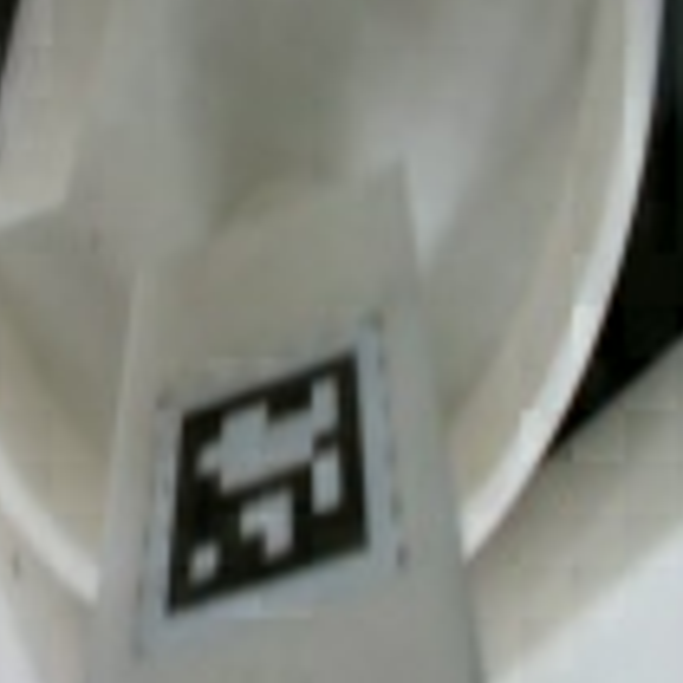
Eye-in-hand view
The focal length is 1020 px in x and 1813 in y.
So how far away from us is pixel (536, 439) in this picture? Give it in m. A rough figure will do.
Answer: 0.14m.
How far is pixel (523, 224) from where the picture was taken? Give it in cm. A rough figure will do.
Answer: 15cm.
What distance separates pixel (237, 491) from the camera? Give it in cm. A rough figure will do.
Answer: 11cm.
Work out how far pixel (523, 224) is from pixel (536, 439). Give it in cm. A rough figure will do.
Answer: 2cm.
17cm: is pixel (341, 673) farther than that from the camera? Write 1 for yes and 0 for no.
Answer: 0
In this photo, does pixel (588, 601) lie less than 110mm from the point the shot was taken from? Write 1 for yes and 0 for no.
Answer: 0
